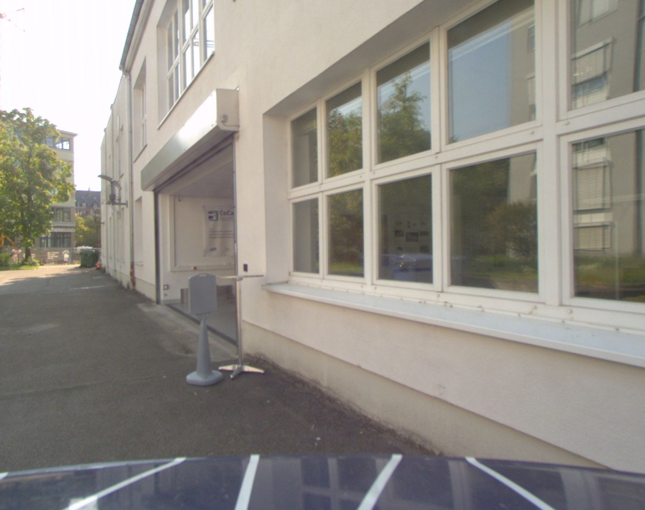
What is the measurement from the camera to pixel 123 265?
16849 mm

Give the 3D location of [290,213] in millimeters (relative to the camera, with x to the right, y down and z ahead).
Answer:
(-426, -510, 5090)

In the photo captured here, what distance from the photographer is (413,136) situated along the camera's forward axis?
533cm

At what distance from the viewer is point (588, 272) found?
248cm

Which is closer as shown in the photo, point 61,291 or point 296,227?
point 296,227

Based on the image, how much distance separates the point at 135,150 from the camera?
14379 mm

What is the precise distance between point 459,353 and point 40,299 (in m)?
15.0

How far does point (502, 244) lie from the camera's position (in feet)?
25.3

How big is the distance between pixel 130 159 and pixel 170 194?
200 inches

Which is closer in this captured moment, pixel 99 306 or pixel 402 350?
pixel 402 350

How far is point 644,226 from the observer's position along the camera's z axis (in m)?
8.25

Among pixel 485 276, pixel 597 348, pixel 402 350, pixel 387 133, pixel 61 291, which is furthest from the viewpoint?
pixel 61 291

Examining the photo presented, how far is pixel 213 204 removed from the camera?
11.9m

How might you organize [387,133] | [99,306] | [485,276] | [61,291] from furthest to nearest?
[61,291], [99,306], [485,276], [387,133]

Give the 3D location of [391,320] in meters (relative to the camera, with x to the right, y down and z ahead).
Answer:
(0.53, 0.54, 3.65)

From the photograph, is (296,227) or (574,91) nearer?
(574,91)

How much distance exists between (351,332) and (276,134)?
2831mm

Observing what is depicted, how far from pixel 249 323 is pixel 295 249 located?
1.23 m

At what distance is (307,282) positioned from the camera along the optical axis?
17.8 feet

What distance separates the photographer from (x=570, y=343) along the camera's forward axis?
250cm

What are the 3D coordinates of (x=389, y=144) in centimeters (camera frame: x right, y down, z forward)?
(81, -144, 564)

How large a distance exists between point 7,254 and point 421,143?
40.5 metres

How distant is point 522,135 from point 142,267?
37.2ft
